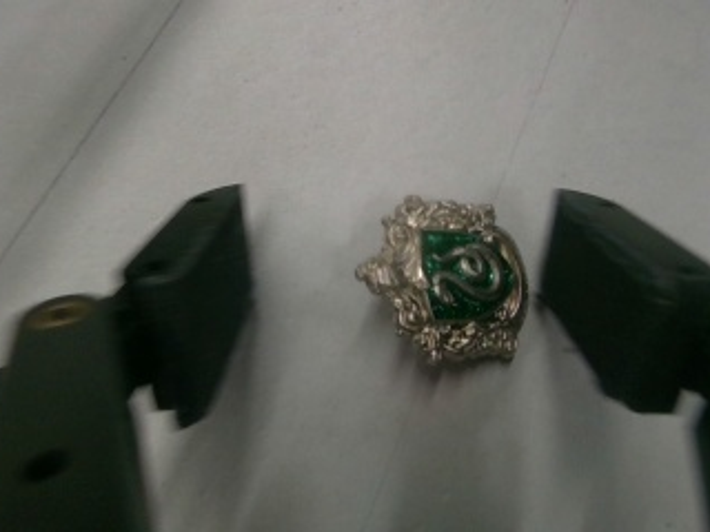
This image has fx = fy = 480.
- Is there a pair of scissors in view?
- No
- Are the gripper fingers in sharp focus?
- No, they're blurry
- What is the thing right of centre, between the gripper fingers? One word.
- Badge
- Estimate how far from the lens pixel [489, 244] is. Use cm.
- 10.1 cm.
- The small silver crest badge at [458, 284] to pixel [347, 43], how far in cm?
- 6.9 cm.
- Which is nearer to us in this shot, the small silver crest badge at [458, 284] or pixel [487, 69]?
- The small silver crest badge at [458, 284].
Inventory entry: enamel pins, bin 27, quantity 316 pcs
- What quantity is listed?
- 316 pcs
